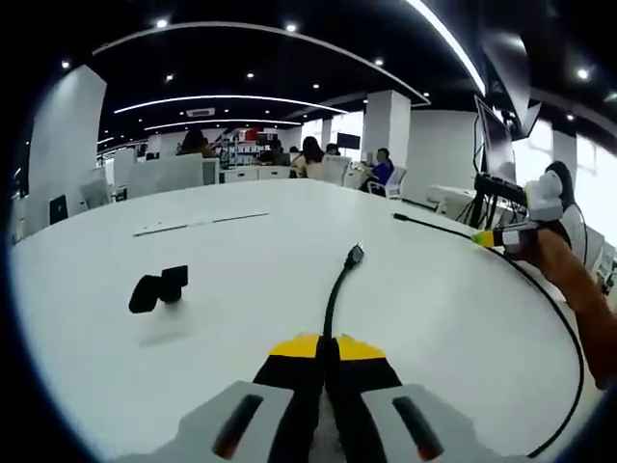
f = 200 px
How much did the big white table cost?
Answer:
I can't tell the table's price from a photo.
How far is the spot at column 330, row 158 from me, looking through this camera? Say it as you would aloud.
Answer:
Seven feet.
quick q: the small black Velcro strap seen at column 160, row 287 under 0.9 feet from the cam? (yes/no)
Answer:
Yes.
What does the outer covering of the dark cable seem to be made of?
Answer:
It seems to be made of a flexible plastic or rubber.
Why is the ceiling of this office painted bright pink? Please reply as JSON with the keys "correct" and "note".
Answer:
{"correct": false, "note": "The ceiling isn't pink; it is black with white lights."}
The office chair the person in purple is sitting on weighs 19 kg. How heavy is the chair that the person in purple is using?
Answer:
That chair weighs 19 kg.
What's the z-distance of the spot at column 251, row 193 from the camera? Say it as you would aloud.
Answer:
Two feet.
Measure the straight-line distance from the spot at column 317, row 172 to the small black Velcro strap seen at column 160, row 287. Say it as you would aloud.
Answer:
Seven feet.
